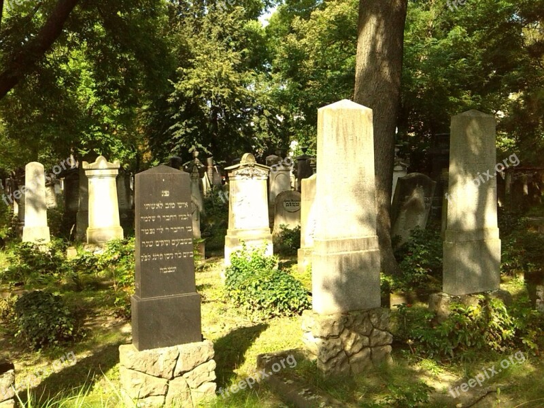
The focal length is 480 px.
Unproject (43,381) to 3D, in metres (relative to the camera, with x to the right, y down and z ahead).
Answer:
(-2.54, 1.97, 5.32)

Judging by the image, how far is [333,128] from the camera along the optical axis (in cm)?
523

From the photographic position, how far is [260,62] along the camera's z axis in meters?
33.5

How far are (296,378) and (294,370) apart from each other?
0.60 ft

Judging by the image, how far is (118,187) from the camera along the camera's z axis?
17.1 m

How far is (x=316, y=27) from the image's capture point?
2791 centimetres

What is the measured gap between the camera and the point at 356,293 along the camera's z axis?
5.38 metres

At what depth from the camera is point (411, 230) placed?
413 inches

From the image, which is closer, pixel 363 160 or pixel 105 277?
pixel 363 160

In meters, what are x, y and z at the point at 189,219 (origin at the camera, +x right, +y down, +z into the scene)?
(-0.85, 0.16, 4.93)

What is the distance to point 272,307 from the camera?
7.45m

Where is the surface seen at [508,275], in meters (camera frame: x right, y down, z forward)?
(4.54, 1.38, 9.20)

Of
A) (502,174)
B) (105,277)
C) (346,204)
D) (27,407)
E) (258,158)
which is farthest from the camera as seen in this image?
(258,158)

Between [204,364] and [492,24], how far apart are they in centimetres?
1420

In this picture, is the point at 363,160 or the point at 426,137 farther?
the point at 426,137

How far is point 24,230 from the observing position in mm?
12297

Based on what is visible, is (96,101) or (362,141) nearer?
(362,141)

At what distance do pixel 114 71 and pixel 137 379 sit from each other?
10.3m

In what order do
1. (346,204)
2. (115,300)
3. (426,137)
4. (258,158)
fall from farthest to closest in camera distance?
(258,158), (426,137), (115,300), (346,204)

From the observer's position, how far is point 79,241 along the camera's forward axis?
13.9 meters

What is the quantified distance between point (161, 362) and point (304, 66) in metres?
22.2

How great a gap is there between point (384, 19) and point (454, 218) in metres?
4.04

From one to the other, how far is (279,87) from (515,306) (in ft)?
88.3
